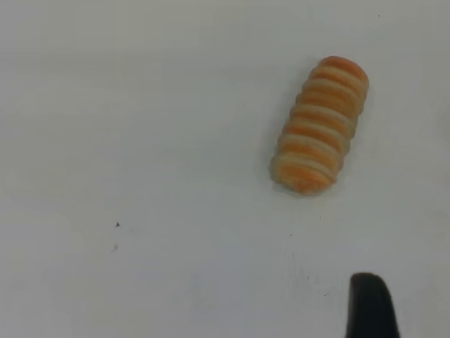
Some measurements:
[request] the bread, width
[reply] 6.4cm.
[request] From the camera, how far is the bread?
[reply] 50.6cm.
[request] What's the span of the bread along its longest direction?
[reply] 14.3cm.
